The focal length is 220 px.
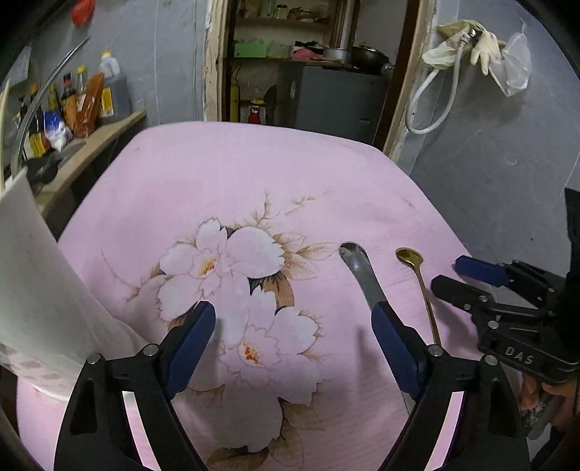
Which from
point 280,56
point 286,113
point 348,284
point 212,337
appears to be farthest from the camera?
point 280,56

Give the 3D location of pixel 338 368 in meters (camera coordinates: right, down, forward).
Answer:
(0.030, 0.079, 0.124)

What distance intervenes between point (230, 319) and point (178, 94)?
717 millimetres

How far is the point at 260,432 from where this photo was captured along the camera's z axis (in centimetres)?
8.9

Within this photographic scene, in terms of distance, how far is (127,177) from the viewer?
221mm

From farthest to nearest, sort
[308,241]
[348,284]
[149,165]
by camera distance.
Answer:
[149,165]
[308,241]
[348,284]

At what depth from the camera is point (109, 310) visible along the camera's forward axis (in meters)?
0.121

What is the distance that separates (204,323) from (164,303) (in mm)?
61

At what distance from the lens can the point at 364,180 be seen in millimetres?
272

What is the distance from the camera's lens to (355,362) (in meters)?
0.127

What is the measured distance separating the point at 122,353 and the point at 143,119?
0.767 m

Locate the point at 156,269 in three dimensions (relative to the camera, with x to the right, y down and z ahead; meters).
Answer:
(-0.106, 0.020, 0.152)

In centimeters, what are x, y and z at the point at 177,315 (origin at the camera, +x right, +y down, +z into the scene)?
(-7.7, 4.8, 13.0)

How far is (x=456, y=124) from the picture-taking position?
0.551 m

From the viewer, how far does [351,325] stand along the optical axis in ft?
0.476

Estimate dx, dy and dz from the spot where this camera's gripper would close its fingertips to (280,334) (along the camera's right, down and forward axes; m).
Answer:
(-0.007, 0.023, 0.004)

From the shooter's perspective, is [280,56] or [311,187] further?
[280,56]

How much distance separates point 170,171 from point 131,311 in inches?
7.00

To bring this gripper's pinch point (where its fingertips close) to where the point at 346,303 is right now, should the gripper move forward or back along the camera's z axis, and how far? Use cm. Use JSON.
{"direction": "forward", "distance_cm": 2.6}

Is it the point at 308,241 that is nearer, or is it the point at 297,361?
the point at 297,361

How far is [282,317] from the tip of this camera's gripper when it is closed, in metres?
0.019

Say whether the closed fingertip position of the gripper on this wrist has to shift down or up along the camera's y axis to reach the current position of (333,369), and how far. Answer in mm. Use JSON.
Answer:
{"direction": "down", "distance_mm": 44}

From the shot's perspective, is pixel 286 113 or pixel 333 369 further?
pixel 286 113

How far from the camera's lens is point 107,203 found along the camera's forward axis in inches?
7.46

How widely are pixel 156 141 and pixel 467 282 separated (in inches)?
18.02

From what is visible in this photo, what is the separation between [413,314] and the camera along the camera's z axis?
0.150 meters

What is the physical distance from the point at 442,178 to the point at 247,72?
169.7 cm
